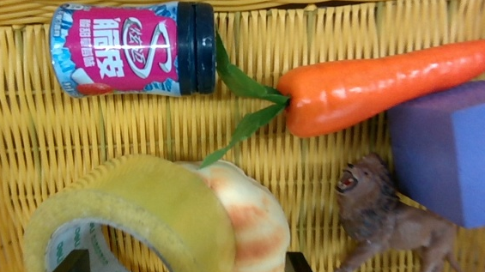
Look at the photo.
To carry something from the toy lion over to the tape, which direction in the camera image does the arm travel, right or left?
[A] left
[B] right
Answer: [A] left
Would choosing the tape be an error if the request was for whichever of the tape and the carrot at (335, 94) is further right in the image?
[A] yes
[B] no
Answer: [A] yes
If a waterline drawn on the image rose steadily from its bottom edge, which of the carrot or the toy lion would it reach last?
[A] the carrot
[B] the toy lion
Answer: [A] the carrot
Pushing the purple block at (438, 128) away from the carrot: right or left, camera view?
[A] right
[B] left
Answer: [A] right
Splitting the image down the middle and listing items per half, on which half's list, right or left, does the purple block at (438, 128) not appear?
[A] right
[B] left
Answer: [B] left
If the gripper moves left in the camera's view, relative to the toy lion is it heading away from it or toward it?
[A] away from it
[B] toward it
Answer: [A] away from it
